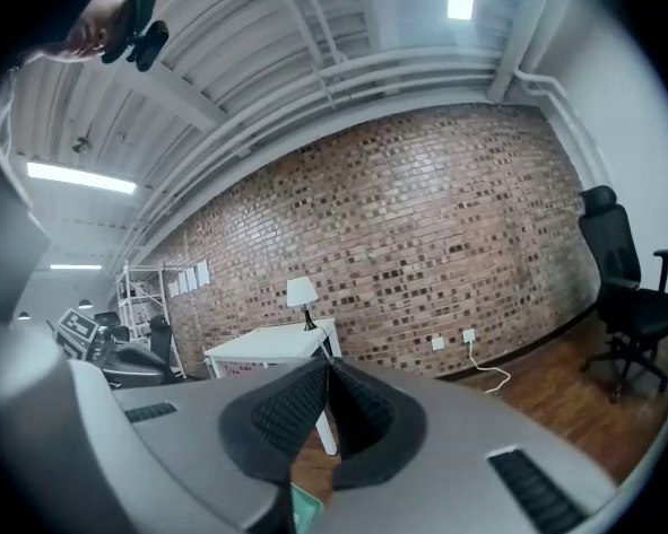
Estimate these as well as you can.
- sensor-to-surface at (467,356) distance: 40 inches.
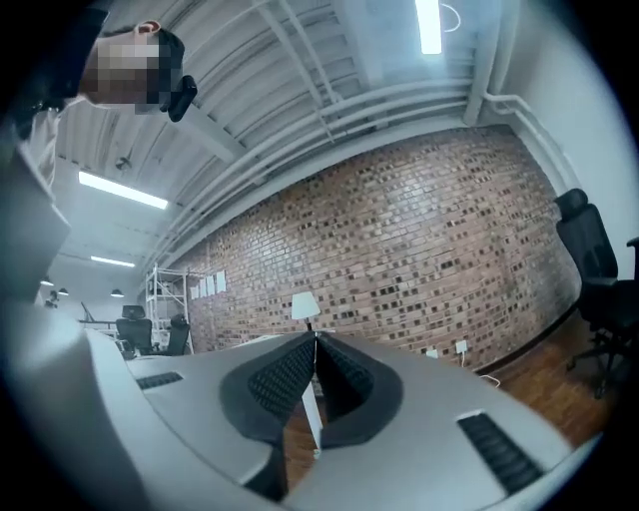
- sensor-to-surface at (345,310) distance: 47 inches.
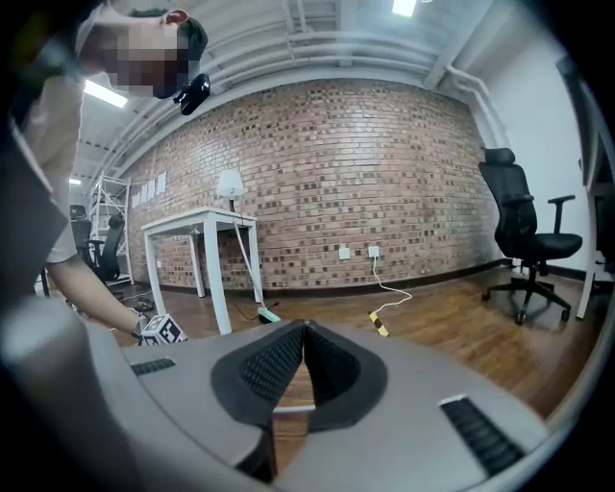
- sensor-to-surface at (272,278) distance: 49 inches.
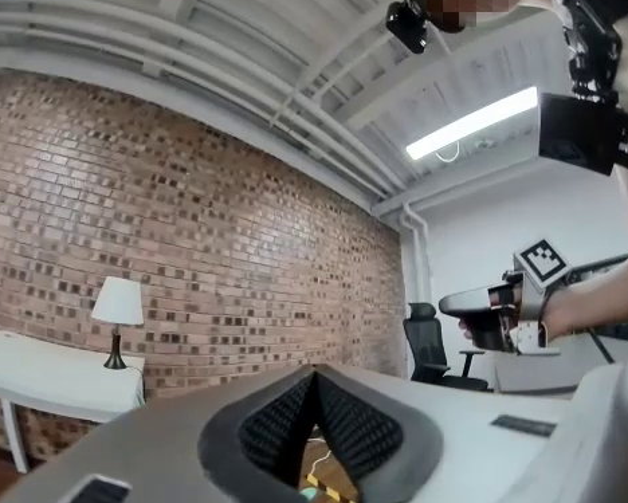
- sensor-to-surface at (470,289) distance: 81 inches.
